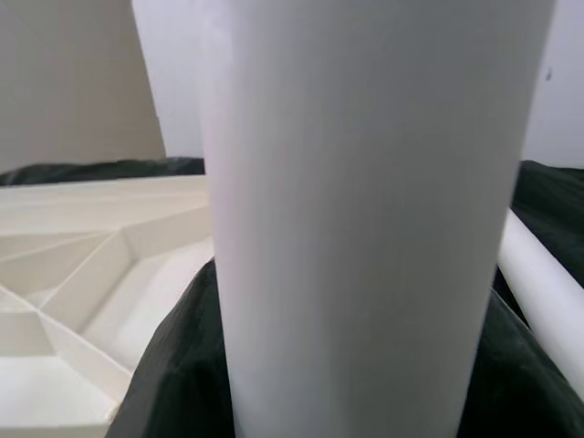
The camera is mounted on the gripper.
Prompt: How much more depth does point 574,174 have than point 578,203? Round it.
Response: 7cm

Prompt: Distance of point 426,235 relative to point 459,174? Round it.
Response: 1cm

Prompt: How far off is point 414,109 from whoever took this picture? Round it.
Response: 4cm

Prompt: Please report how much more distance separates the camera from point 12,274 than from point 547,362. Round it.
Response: 20cm

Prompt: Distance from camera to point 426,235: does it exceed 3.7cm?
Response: yep

